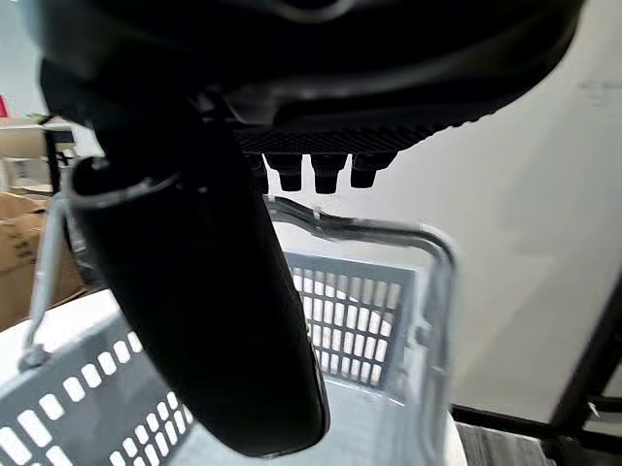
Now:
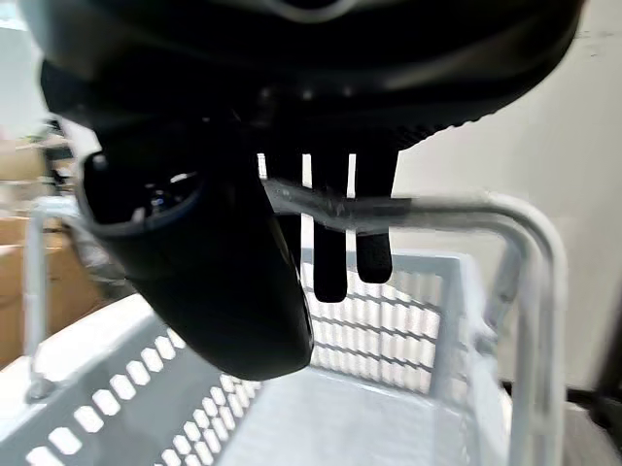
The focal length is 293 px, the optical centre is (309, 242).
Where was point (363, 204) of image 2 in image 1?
moved
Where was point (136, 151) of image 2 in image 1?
on the gripper
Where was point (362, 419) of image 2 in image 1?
hidden
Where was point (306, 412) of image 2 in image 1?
hidden
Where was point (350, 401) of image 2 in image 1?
hidden
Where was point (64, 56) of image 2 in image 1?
on the gripper
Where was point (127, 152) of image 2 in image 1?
on the gripper
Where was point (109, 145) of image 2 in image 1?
on the gripper
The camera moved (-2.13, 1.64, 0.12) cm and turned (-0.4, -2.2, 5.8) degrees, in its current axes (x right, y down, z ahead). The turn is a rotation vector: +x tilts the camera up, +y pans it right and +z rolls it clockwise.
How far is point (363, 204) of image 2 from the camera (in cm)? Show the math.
Same point in image 1: it moved, so can't triangulate
Depth ~ 8.7 cm
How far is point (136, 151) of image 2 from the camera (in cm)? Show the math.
Same point in image 1: it moves with the camera, so can't triangulate
Depth ~ 5.0 cm
